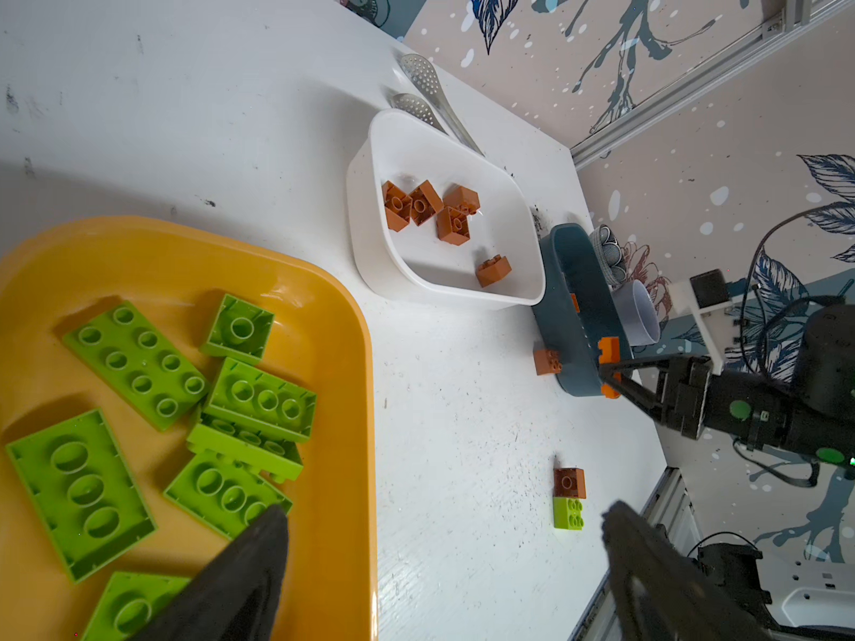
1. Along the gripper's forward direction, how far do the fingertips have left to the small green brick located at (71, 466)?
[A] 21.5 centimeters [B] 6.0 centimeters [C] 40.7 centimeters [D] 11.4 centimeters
B
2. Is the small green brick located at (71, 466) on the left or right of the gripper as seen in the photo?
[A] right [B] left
B
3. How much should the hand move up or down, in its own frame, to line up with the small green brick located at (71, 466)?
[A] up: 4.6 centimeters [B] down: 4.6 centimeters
B
